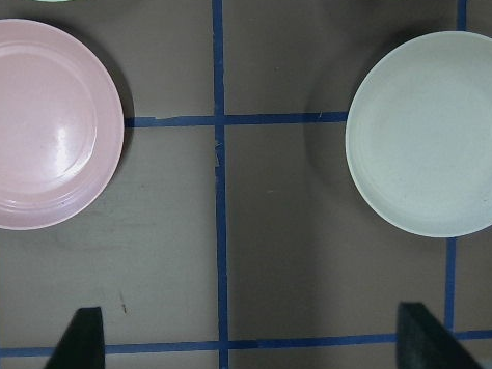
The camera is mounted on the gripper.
Sideways, where's the pink plate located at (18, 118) compared to the fingertips?
Probably 20.4 cm left.
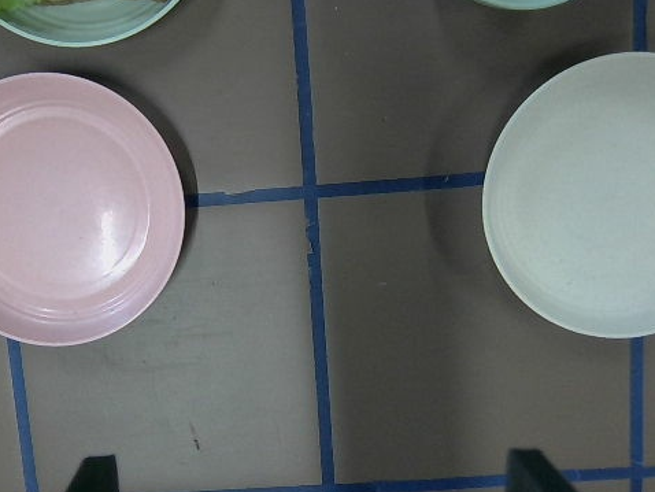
Sideways, where's the pink plate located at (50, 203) compared to the fingertips?
Probably 17.4 cm left.
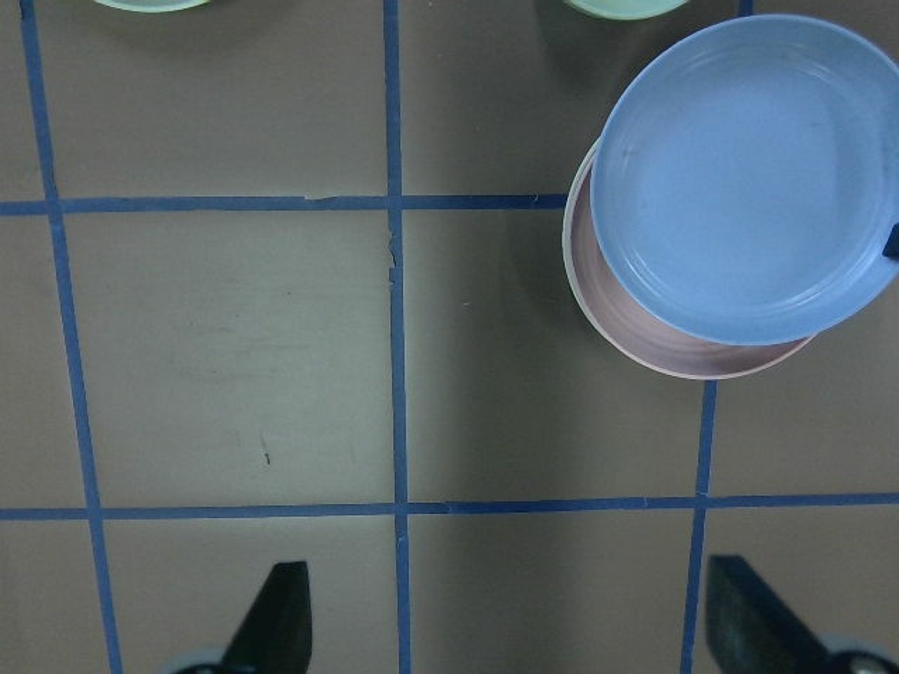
Sideways, where's the blue plate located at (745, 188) compared to the fingertips?
Probably 17.8 cm right.
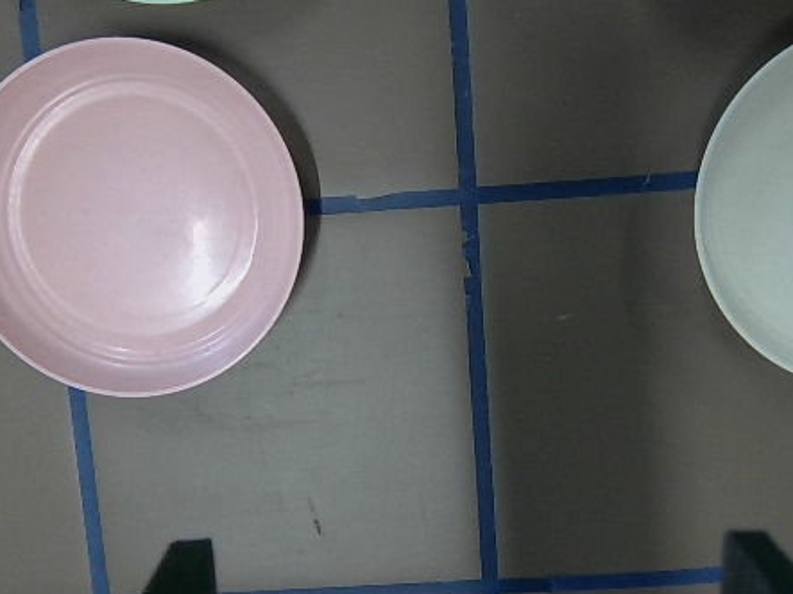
Sideways, where's the pink plate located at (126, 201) compared to the fingertips?
Probably 17.3 cm left.
